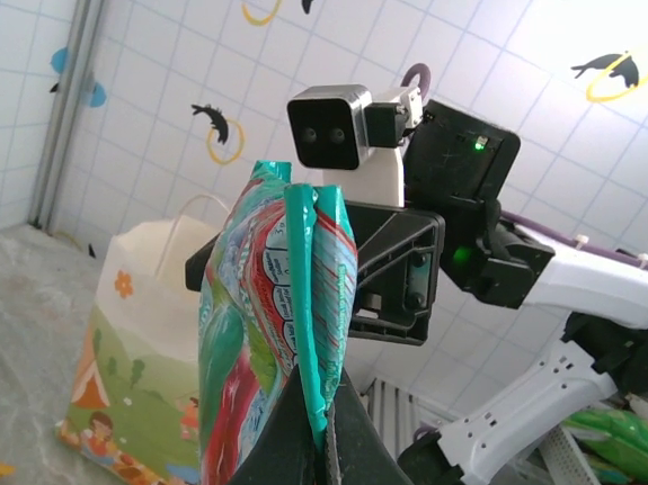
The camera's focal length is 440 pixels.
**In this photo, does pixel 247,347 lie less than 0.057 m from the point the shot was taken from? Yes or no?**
no

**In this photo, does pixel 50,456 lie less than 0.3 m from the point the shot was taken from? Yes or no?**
no

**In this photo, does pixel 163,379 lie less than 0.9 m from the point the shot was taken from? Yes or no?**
yes

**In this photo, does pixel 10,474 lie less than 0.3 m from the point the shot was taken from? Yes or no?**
no

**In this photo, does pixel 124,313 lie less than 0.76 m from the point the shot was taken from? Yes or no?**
yes

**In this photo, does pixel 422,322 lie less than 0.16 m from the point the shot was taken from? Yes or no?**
no

